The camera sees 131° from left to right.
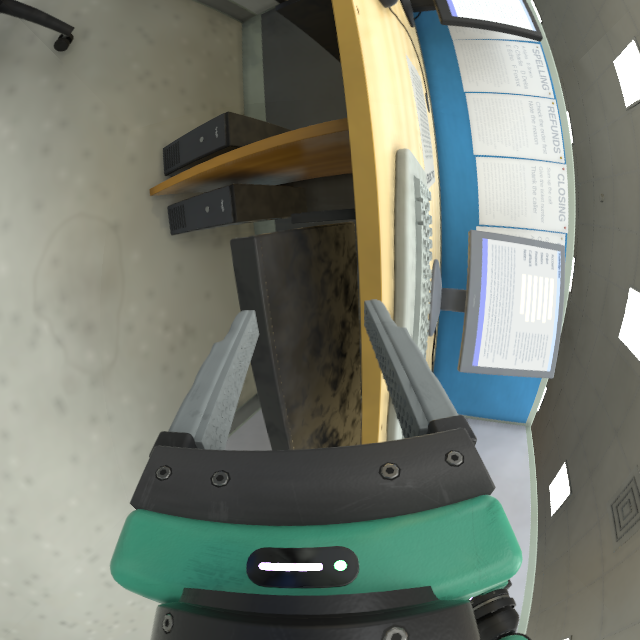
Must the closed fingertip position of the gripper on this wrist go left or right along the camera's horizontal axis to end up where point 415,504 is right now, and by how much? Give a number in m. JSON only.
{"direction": "right", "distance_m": 0.024}

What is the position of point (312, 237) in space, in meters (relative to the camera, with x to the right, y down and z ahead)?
(-0.009, -0.102, 0.335)

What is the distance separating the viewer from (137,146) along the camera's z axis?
60.6 cm

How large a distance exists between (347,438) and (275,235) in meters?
0.43

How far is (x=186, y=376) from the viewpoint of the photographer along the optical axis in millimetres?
907

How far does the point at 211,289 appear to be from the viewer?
3.205 ft

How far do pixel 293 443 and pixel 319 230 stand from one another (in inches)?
11.05

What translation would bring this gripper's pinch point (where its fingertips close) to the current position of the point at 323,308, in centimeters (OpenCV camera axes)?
(1.1, -1.4, 21.2)

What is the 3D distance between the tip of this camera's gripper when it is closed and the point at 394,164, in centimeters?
21.9

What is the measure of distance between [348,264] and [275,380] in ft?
0.77

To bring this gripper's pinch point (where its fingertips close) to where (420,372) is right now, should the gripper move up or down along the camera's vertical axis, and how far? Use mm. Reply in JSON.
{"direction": "down", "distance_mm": 21}

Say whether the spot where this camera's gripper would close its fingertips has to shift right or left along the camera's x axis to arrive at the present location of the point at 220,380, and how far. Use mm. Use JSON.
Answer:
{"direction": "left", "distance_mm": 33}

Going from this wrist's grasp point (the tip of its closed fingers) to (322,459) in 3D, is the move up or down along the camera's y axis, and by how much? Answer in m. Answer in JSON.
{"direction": "down", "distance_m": 0.032}

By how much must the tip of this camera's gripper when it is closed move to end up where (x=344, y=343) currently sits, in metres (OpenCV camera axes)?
(0.046, 0.040, 0.289)

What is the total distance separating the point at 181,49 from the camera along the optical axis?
1.926ft

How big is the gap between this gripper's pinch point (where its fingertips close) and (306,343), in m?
0.18

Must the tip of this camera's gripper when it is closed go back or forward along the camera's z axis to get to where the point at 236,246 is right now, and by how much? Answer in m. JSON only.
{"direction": "forward", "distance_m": 0.077}

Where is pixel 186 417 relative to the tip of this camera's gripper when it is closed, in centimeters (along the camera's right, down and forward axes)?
(-3.9, 3.4, -8.5)

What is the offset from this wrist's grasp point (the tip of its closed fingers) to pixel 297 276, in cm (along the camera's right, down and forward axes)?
(-2.0, -4.8, 14.8)

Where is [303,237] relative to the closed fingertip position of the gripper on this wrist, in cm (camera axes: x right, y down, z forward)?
(-1.3, -9.5, 14.9)
